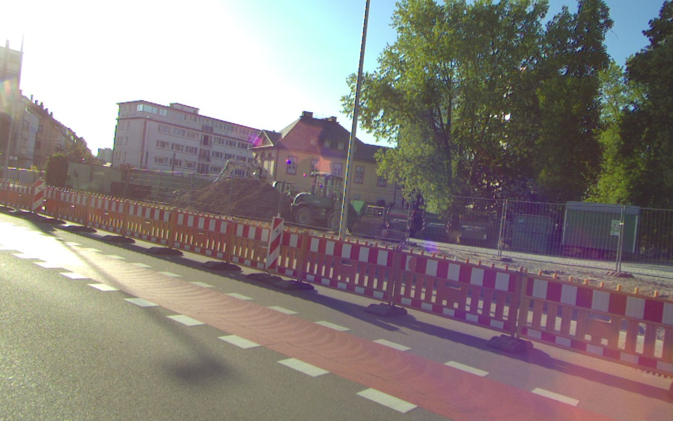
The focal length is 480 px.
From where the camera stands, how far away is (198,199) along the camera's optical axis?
2759cm

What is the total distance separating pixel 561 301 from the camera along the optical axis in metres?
6.63

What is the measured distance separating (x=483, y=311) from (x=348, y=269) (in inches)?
172

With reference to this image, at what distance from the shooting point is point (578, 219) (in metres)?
26.8

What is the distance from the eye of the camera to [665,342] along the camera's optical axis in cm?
800

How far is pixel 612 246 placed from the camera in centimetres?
2577

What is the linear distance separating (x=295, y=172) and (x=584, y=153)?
47.0 metres

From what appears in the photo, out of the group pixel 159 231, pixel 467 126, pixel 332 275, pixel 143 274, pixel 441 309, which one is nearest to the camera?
pixel 441 309

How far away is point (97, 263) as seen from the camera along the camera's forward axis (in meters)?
9.45

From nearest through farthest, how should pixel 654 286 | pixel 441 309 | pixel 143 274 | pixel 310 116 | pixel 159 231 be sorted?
pixel 441 309 → pixel 143 274 → pixel 654 286 → pixel 159 231 → pixel 310 116

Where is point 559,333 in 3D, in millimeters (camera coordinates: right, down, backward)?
(3708, 1972, -7915)

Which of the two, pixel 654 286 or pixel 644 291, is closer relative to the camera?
pixel 644 291

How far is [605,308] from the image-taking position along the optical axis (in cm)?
625

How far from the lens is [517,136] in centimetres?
4288

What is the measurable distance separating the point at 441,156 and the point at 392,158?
187 inches

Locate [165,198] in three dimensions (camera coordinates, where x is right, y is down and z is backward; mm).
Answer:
(-11359, -756, -32685)

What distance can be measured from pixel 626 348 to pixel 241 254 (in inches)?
369

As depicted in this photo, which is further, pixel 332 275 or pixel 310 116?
pixel 310 116

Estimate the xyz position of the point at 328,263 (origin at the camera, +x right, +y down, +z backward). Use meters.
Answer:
(-0.20, 1.39, -13.39)

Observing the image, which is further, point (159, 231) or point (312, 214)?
point (312, 214)

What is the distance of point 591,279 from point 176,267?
10.4m

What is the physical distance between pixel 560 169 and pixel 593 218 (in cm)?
504

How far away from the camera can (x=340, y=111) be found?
36.4 metres
